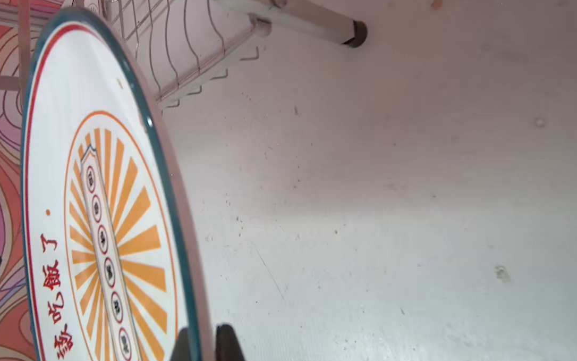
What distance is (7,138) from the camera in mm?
694

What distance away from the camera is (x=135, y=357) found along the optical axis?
0.141 m

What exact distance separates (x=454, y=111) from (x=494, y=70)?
0.025 meters

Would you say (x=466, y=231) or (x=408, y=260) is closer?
(x=466, y=231)

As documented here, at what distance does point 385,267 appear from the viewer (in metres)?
0.250

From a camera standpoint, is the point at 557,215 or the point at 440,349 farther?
the point at 440,349

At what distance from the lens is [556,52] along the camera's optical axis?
7.50 inches

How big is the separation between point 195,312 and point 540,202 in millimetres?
182

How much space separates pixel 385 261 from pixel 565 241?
0.084m

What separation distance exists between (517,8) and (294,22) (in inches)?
4.09

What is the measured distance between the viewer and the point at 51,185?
0.597 feet

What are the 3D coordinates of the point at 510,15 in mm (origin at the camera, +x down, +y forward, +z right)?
(-76, 199, 104)

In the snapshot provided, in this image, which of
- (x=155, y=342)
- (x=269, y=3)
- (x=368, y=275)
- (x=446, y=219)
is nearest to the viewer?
(x=155, y=342)

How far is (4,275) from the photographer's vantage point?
672 millimetres

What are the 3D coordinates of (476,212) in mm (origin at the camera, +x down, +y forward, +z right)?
(14, 217, 92)

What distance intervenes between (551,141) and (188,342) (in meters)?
0.187

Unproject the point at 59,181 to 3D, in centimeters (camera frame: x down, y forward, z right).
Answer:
(0.1, 17.7, -12.7)

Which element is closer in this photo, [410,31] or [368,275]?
[410,31]

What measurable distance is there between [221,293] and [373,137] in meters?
0.212

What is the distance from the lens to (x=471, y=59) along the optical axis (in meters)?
0.210

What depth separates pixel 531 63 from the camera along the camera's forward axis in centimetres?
19.6

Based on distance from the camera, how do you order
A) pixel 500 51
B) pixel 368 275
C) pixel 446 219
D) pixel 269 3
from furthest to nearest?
pixel 368 275 → pixel 446 219 → pixel 500 51 → pixel 269 3

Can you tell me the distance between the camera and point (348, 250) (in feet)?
0.874
